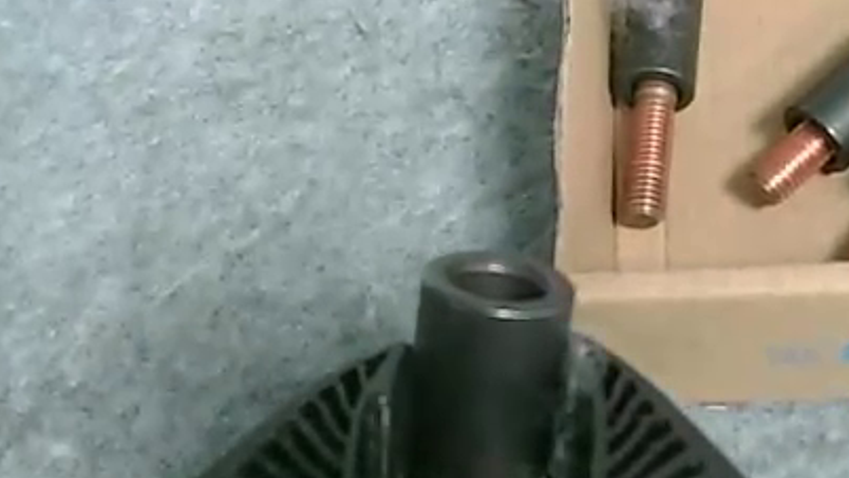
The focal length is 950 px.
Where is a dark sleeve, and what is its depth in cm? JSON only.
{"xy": [482, 417], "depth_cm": 11.5}
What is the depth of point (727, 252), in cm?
19.5
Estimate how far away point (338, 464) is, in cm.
10.1
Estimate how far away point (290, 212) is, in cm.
22.9
